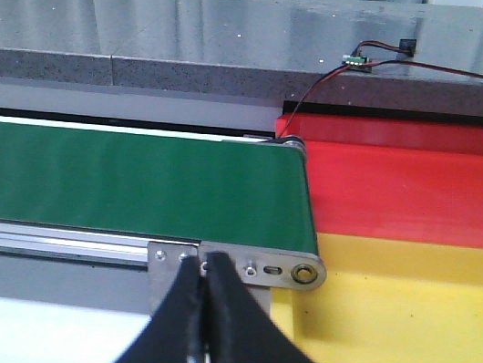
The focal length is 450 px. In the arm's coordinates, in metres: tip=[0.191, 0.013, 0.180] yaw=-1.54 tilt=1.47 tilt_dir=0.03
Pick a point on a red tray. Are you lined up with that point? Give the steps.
Red tray: at (405, 187)
Going straight down, the gripper lands: below the image
Error right in the image ≈ 0.218 m
Error up in the image ≈ 0.338 m
Image right, in the arm's axes = (cos(yaw), sin(yaw)) = (cos(-1.54), sin(-1.54)) = (0.031, -1.000)
Image up, in the arm's axes = (-sin(yaw), cos(yaw)) = (1.000, 0.031)
Move = error right × image right + error up × image up = 0.218 × (0.031, -1.000) + 0.338 × (1.000, 0.031) = (0.345, -0.208) m
Goal = tip + move = (0.191, 0.013) + (0.345, -0.208) = (0.536, -0.195) m
Distance to move = √(0.345² + (-0.208)²) = 0.403 m
Lined up (within 0.02 m)? 0.403 ≥ 0.02, so no
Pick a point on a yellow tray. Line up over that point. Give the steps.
Yellow tray: at (395, 324)
Going straight down, the gripper lands: below the image
Error right in the image ≈ 0.137 m
Error up in the image ≈ 0.150 m
Image right, in the arm's axes = (cos(yaw), sin(yaw)) = (cos(-1.54), sin(-1.54)) = (0.031, -1.000)
Image up, in the arm's axes = (-sin(yaw), cos(yaw)) = (1.000, 0.031)
Move = error right × image right + error up × image up = 0.137 × (0.031, -1.000) + 0.150 × (1.000, 0.031) = (0.154, -0.132) m
Goal = tip + move = (0.191, 0.013) + (0.154, -0.132) = (0.345, -0.119) m
Distance to move = √(0.154² + (-0.132)²) = 0.203 m
Lined up before the move (within 0.02 m)? 0.203 ≥ 0.02, so no
